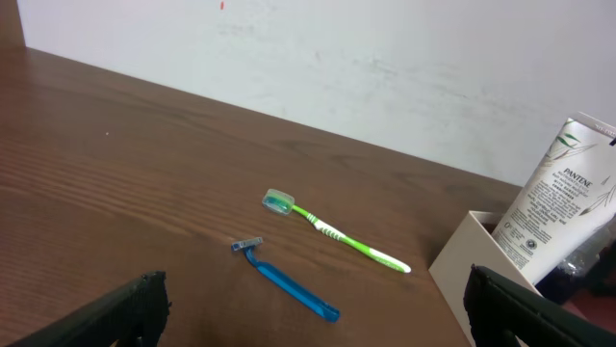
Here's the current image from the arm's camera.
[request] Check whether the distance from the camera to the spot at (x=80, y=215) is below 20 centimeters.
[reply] no
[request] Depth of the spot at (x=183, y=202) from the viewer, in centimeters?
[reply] 35.0
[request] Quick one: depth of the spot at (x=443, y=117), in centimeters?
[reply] 58.7
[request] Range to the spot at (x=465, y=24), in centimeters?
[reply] 50.3
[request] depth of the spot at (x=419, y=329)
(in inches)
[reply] 11.6
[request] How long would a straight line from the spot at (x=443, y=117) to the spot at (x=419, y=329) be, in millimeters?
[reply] 415
